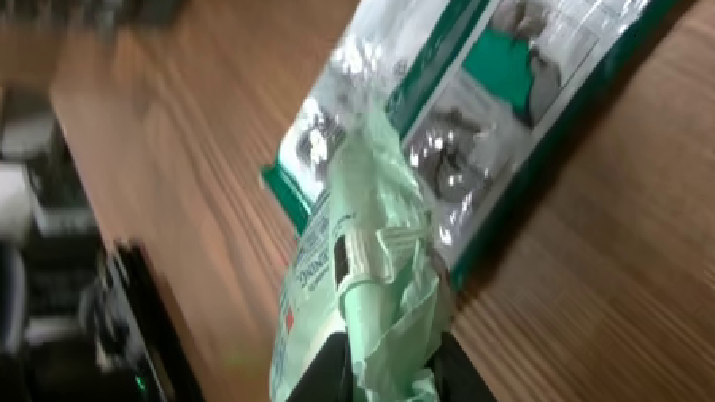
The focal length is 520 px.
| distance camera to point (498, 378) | 208 millimetres |
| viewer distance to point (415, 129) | 227 millimetres |
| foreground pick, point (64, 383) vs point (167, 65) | point (64, 383) |
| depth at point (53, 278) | 2289 millimetres |
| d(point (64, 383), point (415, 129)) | 287 millimetres |
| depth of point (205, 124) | 399 millimetres |
